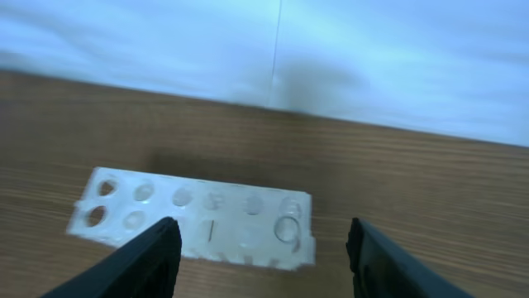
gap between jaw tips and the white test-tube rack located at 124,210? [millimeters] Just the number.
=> 161
